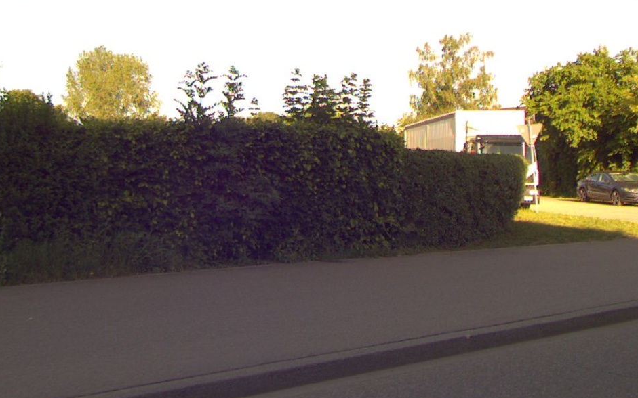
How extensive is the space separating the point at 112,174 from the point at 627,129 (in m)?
29.2

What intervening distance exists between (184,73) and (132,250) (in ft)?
8.17

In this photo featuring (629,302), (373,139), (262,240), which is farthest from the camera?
(373,139)

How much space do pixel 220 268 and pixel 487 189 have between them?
6651 mm

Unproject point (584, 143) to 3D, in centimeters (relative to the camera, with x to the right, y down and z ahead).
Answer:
(1298, -271, 3473)

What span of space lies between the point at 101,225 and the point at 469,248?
6.24 m

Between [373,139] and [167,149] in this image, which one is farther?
[373,139]

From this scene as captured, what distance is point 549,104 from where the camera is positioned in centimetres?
3386

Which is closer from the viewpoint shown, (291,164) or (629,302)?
(629,302)

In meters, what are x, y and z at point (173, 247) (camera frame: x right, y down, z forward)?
(-2.02, 0.65, 9.11)

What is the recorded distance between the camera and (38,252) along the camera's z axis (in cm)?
804

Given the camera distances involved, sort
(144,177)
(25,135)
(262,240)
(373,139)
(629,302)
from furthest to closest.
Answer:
1. (373,139)
2. (262,240)
3. (144,177)
4. (25,135)
5. (629,302)

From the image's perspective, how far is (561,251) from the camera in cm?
1164

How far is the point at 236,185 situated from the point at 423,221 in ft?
12.7

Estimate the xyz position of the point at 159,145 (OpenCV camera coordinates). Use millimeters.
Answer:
(-2204, -705, 8986)

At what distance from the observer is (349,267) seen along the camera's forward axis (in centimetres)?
938

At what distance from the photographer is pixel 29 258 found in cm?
797

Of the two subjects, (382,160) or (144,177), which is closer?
(144,177)

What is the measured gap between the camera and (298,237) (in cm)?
1022

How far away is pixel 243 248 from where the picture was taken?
9.60 m

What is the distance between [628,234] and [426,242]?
5.29 m

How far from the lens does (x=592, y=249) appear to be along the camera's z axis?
39.5ft

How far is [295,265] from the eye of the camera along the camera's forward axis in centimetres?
927
